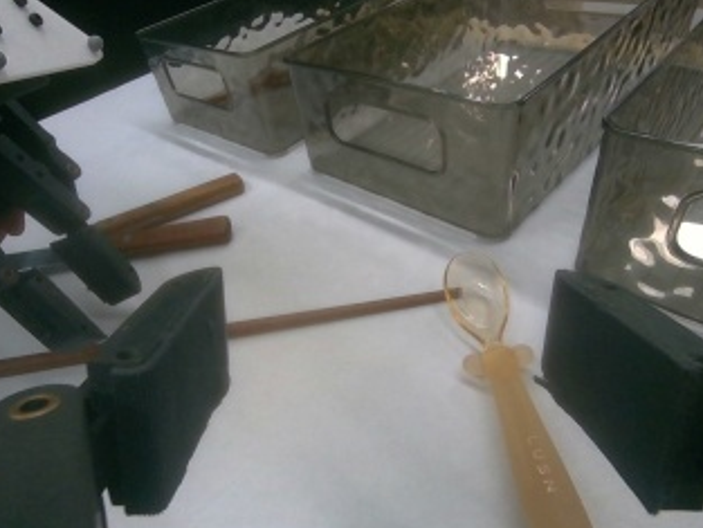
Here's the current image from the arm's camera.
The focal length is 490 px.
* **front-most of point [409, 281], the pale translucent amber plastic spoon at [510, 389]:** the pale translucent amber plastic spoon at [510, 389]
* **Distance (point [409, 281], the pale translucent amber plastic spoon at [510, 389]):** 8.0 cm
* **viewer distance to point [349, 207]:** 30.0 cm
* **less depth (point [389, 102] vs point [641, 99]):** point [641, 99]
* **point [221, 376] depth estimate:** 9.4 cm
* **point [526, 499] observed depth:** 15.3 cm
